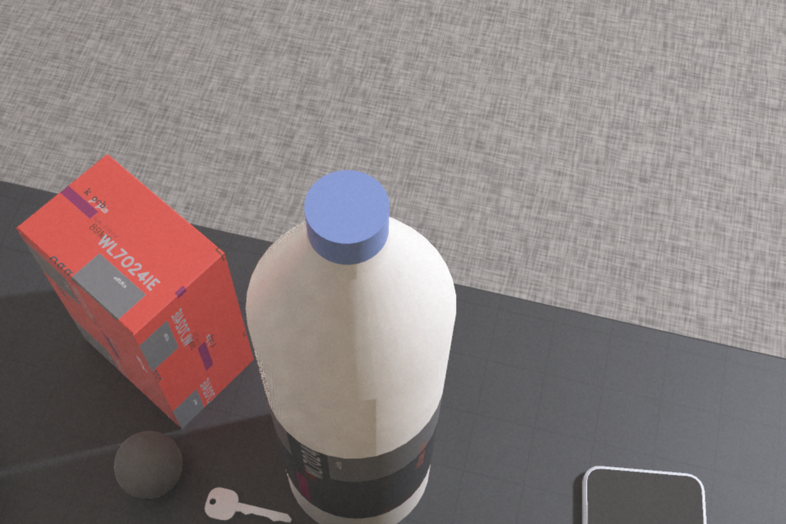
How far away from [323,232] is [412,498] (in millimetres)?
282

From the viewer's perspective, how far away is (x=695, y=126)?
1.900m

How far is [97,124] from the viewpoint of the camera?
74.04 inches

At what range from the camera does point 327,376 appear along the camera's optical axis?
1.330ft

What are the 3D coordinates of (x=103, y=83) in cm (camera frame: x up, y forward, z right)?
(33.2, 192.3, -53.9)

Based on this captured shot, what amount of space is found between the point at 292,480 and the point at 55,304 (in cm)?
21.9

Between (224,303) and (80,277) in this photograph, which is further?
(224,303)

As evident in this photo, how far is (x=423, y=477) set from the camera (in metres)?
0.588

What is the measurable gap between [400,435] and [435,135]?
1.447m

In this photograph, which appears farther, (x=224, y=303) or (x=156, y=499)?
(x=156, y=499)

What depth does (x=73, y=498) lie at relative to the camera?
625mm

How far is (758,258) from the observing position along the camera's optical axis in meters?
1.775

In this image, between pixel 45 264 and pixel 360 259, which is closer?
pixel 360 259

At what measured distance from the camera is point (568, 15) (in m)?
2.018

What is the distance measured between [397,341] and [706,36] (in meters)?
1.771

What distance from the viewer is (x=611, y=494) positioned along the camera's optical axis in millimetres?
623

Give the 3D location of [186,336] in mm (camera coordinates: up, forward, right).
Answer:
(-41, 565, -113)

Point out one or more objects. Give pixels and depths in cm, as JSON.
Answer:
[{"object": "ball", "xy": [148, 464], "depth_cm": 59.6}, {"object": "bottle", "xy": [353, 352], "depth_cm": 39.7}]
